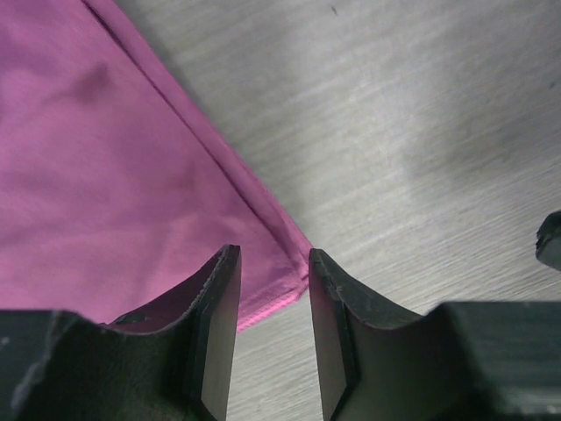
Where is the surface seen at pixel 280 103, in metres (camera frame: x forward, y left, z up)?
(0.152, 0.001, 0.048)

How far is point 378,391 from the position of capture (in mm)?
59

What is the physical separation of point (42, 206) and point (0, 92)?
0.05 meters

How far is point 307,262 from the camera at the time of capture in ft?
0.59

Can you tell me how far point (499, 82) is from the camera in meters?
0.16

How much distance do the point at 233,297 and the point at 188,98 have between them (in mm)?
84

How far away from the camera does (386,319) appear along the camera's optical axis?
7.2 cm

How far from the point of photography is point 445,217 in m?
0.18

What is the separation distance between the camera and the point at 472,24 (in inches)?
5.90

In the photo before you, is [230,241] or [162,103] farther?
[230,241]

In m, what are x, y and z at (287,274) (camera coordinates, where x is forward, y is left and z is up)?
(0.181, -0.003, -0.033)

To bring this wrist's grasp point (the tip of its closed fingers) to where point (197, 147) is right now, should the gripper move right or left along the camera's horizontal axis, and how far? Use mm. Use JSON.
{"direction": "left", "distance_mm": 33}

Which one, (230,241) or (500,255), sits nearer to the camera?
(230,241)

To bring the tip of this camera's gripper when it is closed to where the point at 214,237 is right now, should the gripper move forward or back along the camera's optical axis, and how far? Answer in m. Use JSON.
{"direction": "forward", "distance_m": 0.020}

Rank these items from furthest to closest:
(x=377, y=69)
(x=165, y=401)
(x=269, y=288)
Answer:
1. (x=269, y=288)
2. (x=377, y=69)
3. (x=165, y=401)

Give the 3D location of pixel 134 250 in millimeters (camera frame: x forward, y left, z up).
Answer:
(166, 71, -18)

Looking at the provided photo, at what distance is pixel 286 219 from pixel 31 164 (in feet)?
0.38

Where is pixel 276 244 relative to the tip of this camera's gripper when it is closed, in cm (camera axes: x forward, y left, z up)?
(2.5, -0.1, 0.2)

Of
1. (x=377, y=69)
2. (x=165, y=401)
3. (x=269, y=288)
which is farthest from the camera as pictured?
(x=269, y=288)

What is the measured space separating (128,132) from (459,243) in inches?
7.06

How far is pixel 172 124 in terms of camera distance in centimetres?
14.6

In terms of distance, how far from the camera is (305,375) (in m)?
0.21

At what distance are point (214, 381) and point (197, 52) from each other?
4.81 inches

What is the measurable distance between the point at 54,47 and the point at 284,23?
0.09 metres

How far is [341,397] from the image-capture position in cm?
7.7

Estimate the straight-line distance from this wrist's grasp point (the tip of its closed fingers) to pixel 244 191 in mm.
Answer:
34
